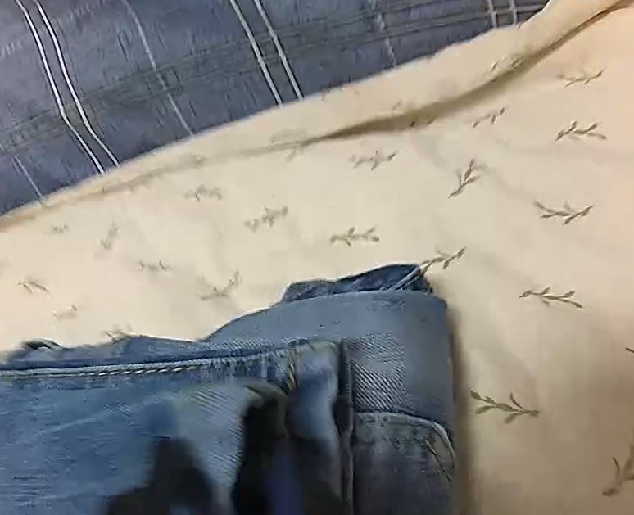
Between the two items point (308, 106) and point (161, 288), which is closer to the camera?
point (161, 288)

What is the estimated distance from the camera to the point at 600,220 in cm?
21.5

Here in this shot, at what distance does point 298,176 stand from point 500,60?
0.494 ft

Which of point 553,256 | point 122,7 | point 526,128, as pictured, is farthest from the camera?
point 122,7

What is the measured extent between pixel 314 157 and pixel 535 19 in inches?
6.85

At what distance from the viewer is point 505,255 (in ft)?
0.735

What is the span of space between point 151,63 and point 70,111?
86 millimetres

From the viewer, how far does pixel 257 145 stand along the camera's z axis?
1.091 ft

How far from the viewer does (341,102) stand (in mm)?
326

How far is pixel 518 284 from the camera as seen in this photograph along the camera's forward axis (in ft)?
0.697

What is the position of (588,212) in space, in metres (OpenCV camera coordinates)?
(0.134, -0.025, 0.220)

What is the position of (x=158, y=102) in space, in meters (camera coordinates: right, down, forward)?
(-0.118, -0.123, 0.366)

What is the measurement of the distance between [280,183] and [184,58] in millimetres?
136

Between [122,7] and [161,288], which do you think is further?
[122,7]

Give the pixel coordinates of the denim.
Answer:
[128, 441]

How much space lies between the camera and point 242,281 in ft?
0.864

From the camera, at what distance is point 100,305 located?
0.282m

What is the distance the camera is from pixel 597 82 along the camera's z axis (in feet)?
0.844
